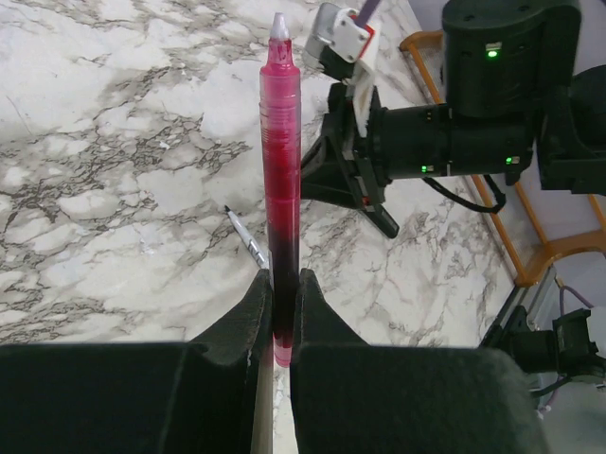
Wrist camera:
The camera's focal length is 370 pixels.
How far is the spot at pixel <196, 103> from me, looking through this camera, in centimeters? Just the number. 36.1
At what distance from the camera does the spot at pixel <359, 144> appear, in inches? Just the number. 10.5
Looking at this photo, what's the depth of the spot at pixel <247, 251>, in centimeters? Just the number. 34.9
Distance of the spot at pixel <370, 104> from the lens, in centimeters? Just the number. 28.3
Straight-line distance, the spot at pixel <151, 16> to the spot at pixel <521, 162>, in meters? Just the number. 0.356
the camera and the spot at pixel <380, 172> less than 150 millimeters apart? No
